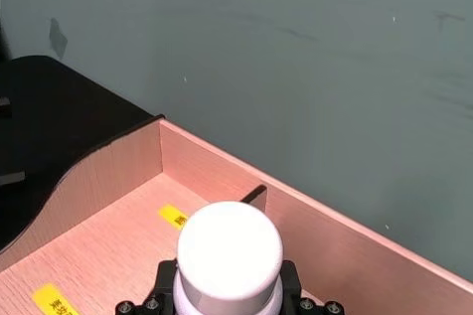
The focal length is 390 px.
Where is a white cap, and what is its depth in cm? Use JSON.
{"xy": [229, 245], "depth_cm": 12.4}
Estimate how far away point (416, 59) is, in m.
0.30
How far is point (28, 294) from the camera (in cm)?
24.8
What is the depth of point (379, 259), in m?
0.22
